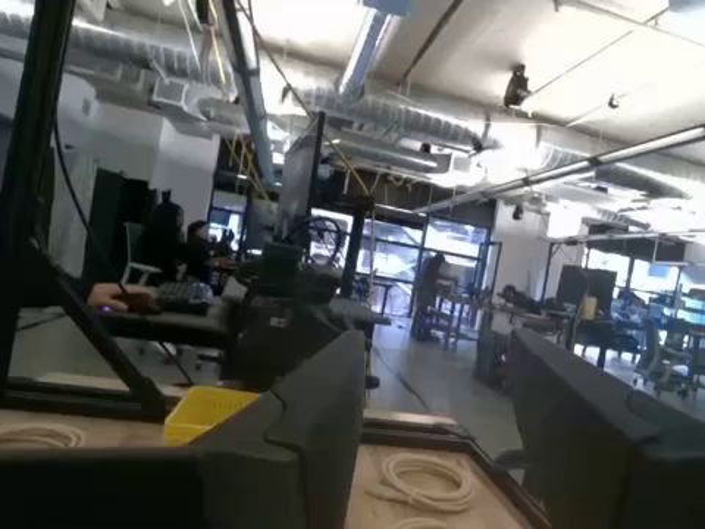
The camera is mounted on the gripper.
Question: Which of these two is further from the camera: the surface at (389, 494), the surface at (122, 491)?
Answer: The surface at (389, 494)

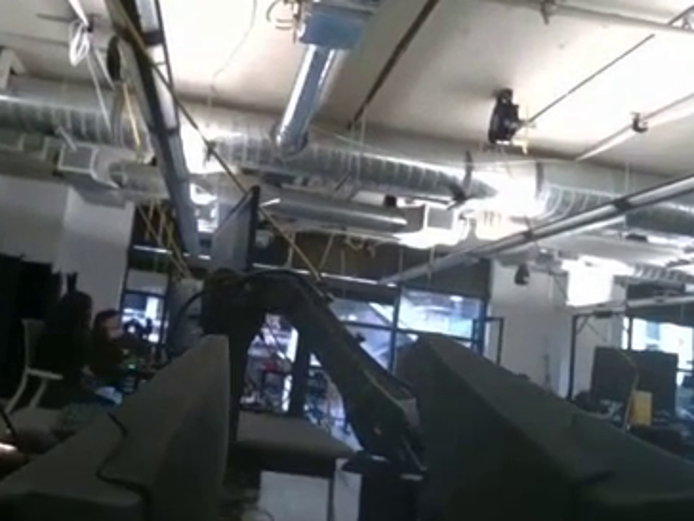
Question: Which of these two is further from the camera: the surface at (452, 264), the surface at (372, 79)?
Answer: The surface at (452, 264)

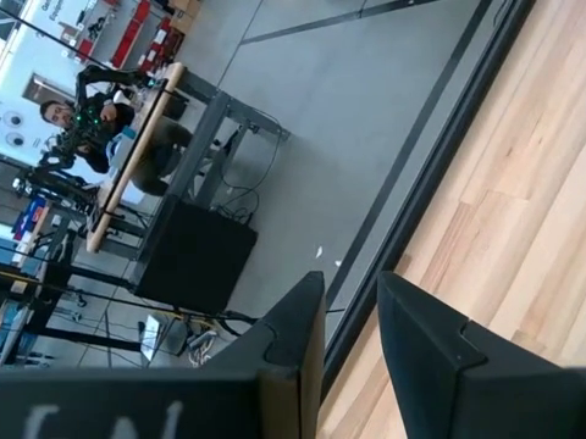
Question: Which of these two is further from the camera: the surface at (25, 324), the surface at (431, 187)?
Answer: The surface at (25, 324)

